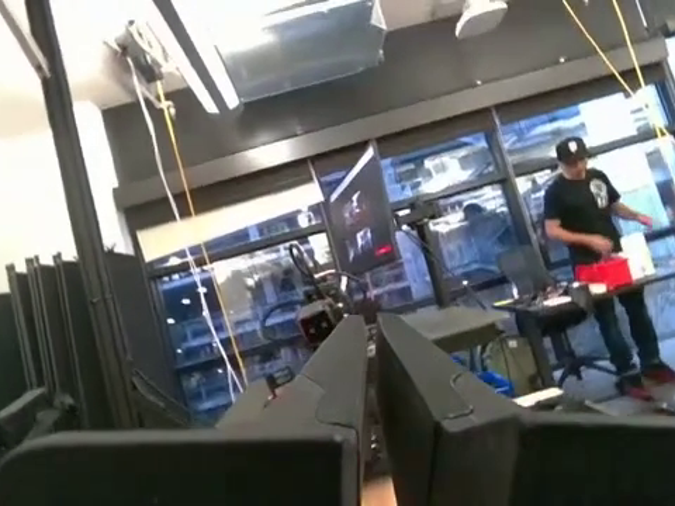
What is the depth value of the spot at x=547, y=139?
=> Around 3737 millimeters.
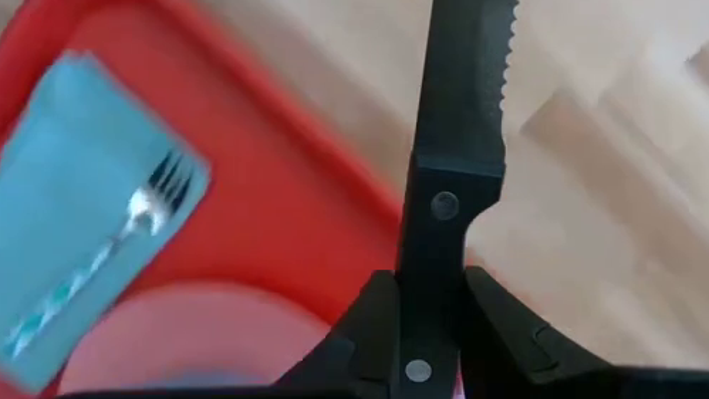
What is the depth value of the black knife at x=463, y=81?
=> Around 95 millimeters.
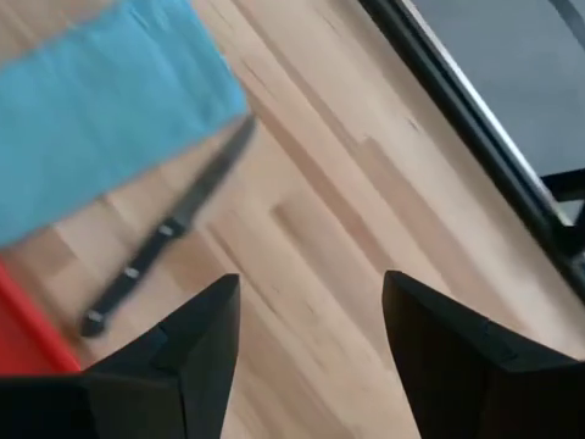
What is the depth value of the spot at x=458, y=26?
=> Around 1380 millimeters.
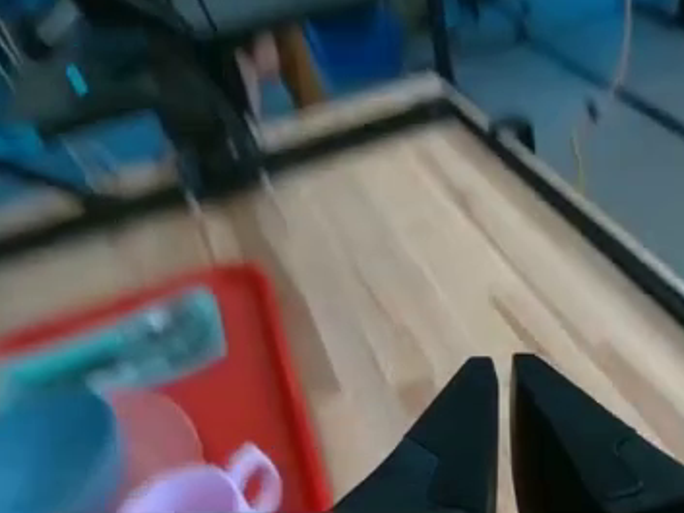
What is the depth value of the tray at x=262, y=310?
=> Around 717 millimeters.
